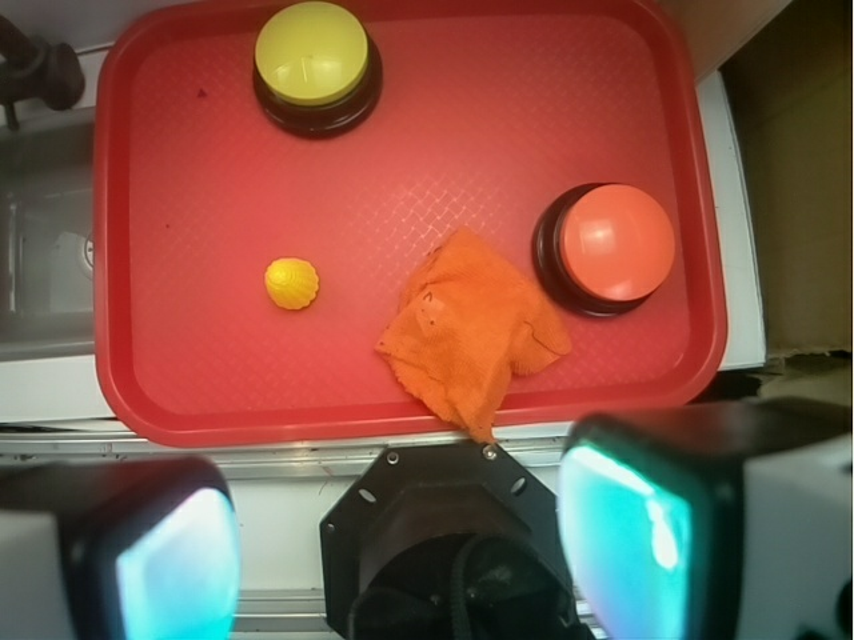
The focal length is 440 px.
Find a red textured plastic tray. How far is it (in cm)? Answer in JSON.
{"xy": [514, 103], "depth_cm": 29.7}
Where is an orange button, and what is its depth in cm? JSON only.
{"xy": [618, 246], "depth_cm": 25.2}
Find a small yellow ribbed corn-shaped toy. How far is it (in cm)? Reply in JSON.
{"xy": [291, 280], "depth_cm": 26.5}
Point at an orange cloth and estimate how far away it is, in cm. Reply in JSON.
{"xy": [473, 326], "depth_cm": 25.6}
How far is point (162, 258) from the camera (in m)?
0.291
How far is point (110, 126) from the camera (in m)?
0.287
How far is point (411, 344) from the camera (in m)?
0.268
